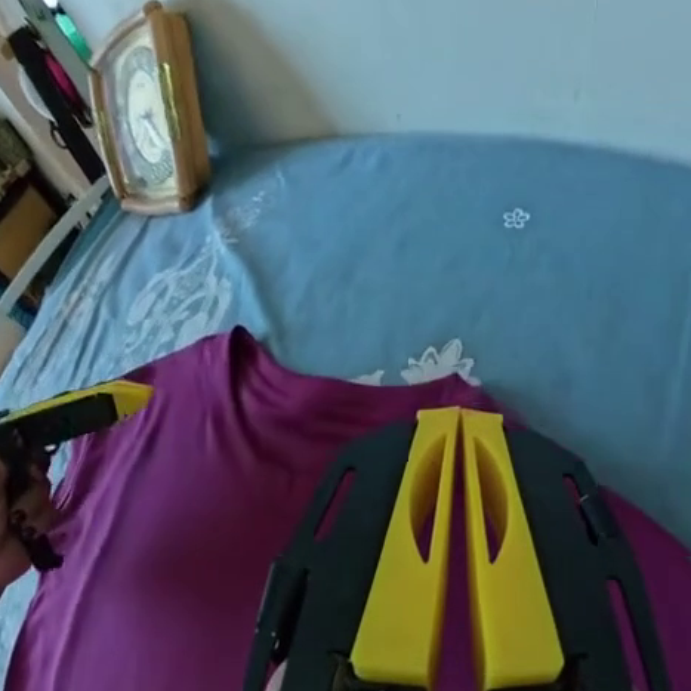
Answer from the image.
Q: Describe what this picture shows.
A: Black and yellow gripper jaws are over a purple garment spread on a blue floral cloth, with a wood-framed clock standing near the wall and another yellow-tipped gripper held at the left.
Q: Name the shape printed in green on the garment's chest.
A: No green print is visible; the garment looks plain purple.
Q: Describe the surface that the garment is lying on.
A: A blue cloth with white floral designs.
Q: What's the distance from my viewpoint to the blue bedspread located at x=662, y=298 (inches)?
A: 13.4 in or so.
